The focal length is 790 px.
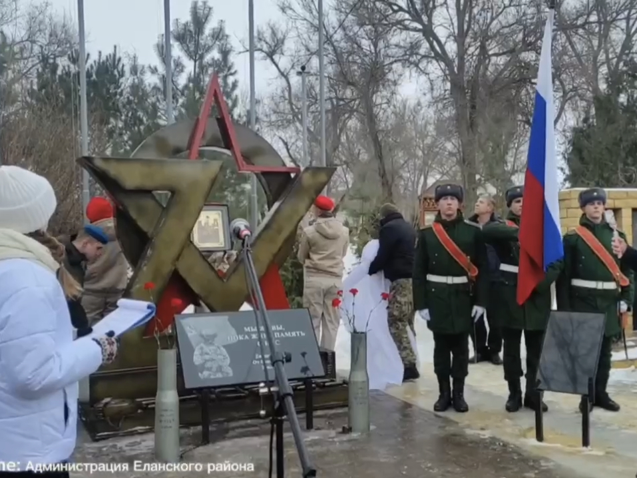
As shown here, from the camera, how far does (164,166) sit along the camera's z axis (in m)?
6.38

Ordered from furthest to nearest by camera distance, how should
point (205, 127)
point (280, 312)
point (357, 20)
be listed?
point (357, 20) → point (205, 127) → point (280, 312)

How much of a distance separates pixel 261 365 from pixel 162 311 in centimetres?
157

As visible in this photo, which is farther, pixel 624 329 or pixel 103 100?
pixel 103 100

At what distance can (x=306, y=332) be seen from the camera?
5590 mm

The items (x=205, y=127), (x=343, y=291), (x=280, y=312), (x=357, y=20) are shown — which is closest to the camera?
(x=280, y=312)

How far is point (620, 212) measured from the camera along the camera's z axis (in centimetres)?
936

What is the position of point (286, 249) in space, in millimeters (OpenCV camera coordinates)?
(-281, 91, 7040)

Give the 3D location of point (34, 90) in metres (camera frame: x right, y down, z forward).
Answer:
(-6.24, -3.26, 17.81)

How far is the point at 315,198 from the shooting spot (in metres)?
7.16

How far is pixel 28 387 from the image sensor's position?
258 cm

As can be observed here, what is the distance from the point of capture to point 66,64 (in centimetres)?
1945

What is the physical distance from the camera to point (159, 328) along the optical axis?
646 cm

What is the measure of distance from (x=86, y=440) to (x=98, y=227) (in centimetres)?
208

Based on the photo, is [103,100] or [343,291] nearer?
[343,291]

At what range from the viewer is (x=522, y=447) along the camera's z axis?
5581mm

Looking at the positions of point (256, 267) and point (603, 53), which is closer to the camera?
point (256, 267)

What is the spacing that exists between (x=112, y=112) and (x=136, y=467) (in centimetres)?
1681

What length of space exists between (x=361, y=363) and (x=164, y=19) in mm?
4706

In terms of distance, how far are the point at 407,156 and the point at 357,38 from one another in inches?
572

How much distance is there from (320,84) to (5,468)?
735cm

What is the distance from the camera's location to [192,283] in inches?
259

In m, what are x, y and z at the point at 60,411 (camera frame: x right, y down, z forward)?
(-0.87, 0.58, 2.74)
